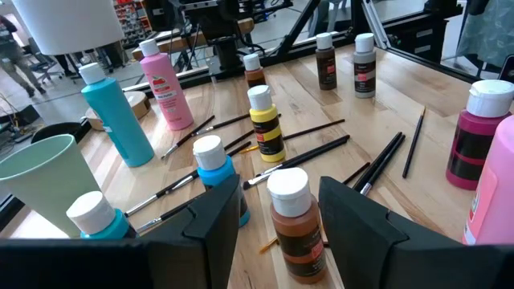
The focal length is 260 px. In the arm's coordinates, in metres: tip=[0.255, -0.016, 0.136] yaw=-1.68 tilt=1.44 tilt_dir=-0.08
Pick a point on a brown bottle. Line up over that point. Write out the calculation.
Brown bottle: at (325, 51)
Going straight down, the gripper lands: below the image
Error right in the image: about 0.107 m
Error up in the image: about 0.404 m
Image right, in the arm's axes = (cos(yaw), sin(yaw)) = (cos(-1.68), sin(-1.68)) = (-0.109, -0.994)
Image up, in the arm's axes = (-sin(yaw), cos(yaw)) = (0.994, -0.109)
Move = error right * image right + error up * image up = 0.107 * (-0.109, -0.994) + 0.404 * (0.994, -0.109) = (0.390, -0.150) m
Goal = tip + move = (0.255, -0.016) + (0.390, -0.150) = (0.645, -0.166) m
Length of the move = sqrt(0.390^2 + (-0.150)^2) = 0.418 m
Lined up before moving (within 0.02 m)? 0.418 >= 0.02, so no
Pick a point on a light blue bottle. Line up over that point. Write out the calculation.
Light blue bottle: at (102, 92)
Going straight down, the gripper lands: below the image
Error right in the image: about -0.231 m
Error up in the image: about 0.267 m
Image right, in the arm's axes = (cos(yaw), sin(yaw)) = (cos(-1.68), sin(-1.68)) = (-0.109, -0.994)
Image up, in the arm's axes = (-sin(yaw), cos(yaw)) = (0.994, -0.109)
Move = error right * image right + error up * image up = -0.231 * (-0.109, -0.994) + 0.267 * (0.994, -0.109) = (0.291, 0.201) m
Goal = tip + move = (0.255, -0.016) + (0.291, 0.201) = (0.546, 0.185) m
Length of the move = sqrt(0.291^2 + 0.201^2) = 0.354 m
Lined up before moving (within 0.02 m)? 0.354 >= 0.02, so no
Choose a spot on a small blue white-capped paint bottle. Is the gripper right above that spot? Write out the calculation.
Small blue white-capped paint bottle: at (100, 221)
Going straight down, the gripper lands: below the image
Error right in the image: about -0.152 m
Error up in the image: about 0.068 m
Image right, in the arm's axes = (cos(yaw), sin(yaw)) = (cos(-1.68), sin(-1.68)) = (-0.109, -0.994)
Image up, in the arm's axes = (-sin(yaw), cos(yaw)) = (0.994, -0.109)
Move = error right * image right + error up * image up = -0.152 * (-0.109, -0.994) + 0.068 * (0.994, -0.109) = (0.084, 0.144) m
Goal = tip + move = (0.255, -0.016) + (0.084, 0.144) = (0.339, 0.128) m
Length of the move = sqrt(0.084^2 + 0.144^2) = 0.167 m
Lined up (within 0.02 m)? 0.167 >= 0.02, so no
